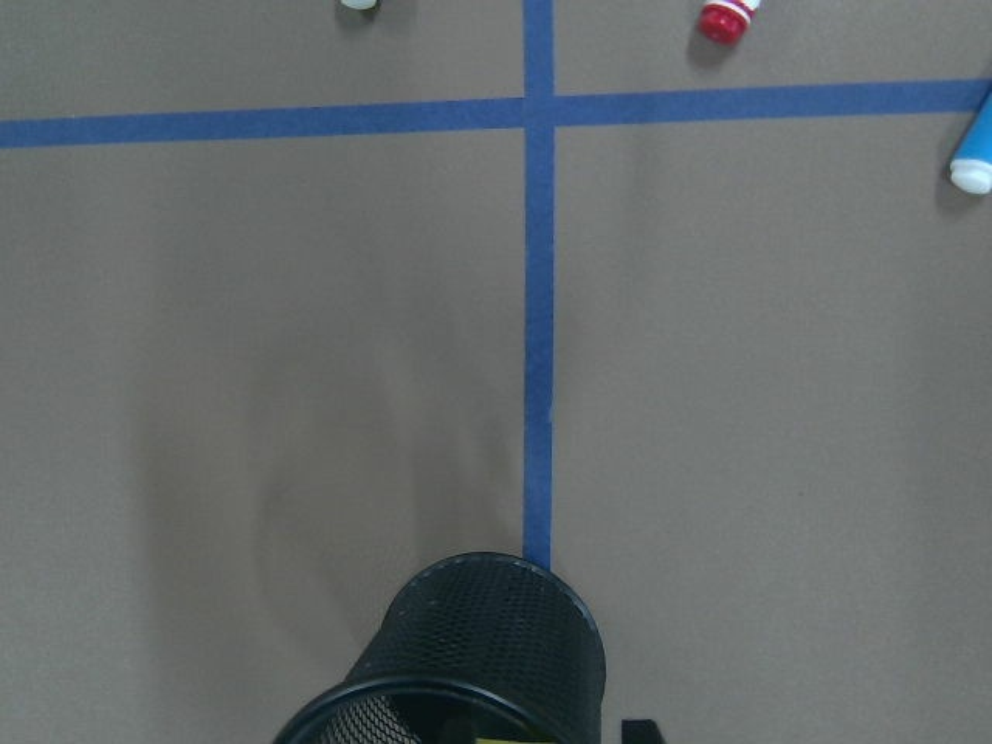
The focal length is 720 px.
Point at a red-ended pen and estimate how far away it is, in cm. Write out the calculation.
Position in the image: (729, 27)
Opposite edges: (699, 22), (749, 22)
Size in pixels = 749 - 699 = 50 px
Real size ~ 1.5 cm
Distance from the camera = focal length * real size / size in pixels = 720 * 1.5 / 50 = 21.6 cm
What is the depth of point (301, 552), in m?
0.266
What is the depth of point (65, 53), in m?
0.262
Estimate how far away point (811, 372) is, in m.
0.238
